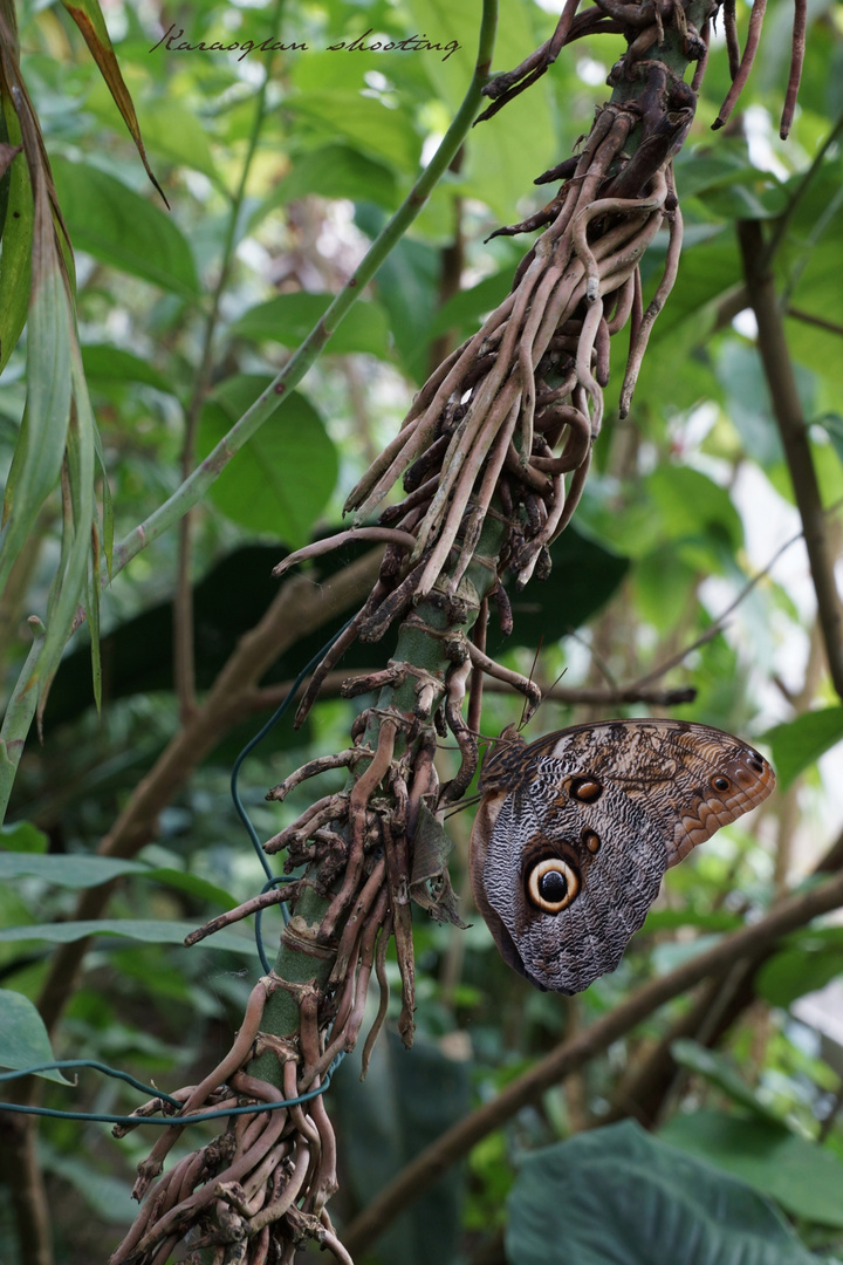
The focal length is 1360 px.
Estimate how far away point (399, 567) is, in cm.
44.1
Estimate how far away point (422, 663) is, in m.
0.431
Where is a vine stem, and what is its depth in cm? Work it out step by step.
Pixel: (324, 325)
Edge pixels: (112, 572), (497, 5)
Apparent size = √((497 − 112)² + (572 − 5)²) = 685 px
Physical size ≈ 25.9 cm
Depth = focal length × physical size ÷ apparent size = 1360 × 25.9 ÷ 685 = 51.4 cm
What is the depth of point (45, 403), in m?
0.412
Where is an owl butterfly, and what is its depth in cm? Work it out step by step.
Pixel: (597, 834)
Edge pixels: (491, 930), (718, 730)
Apparent size = √((718 − 491)² + (930 − 730)²) = 303 px
Physical size ≈ 10.0 cm
Depth = focal length × physical size ÷ apparent size = 1360 × 10.0 ÷ 303 = 44.9 cm
